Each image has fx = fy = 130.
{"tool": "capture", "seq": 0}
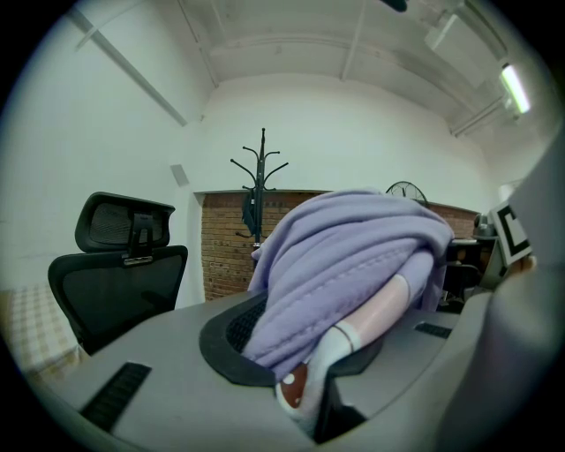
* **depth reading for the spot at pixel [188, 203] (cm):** 113
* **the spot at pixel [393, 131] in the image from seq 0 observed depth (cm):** 107
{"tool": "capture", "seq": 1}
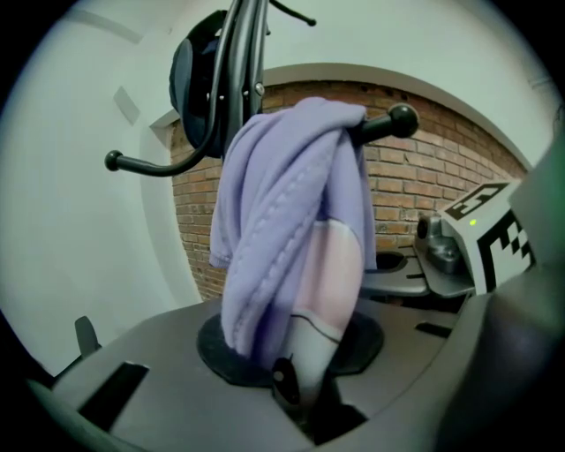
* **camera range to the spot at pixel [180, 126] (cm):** 55
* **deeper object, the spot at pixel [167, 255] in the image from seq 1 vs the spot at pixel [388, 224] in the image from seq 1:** spot at pixel [167, 255] in the image from seq 1
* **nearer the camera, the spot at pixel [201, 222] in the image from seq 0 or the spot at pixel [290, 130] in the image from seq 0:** spot at pixel [290, 130] in the image from seq 0
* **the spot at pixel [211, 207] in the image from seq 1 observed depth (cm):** 63
